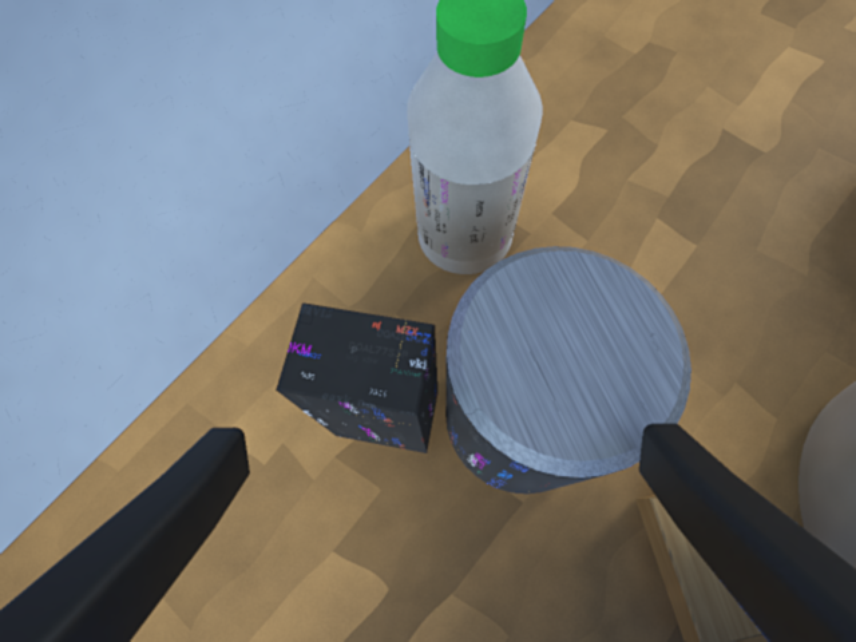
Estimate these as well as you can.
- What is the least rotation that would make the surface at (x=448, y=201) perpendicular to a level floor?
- 0°
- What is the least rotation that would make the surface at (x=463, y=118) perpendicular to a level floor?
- 28°
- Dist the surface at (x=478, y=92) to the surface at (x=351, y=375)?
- 11 centimetres
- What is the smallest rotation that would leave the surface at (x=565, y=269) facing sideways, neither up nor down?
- 90°
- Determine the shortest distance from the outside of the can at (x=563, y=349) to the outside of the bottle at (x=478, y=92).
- 5 centimetres
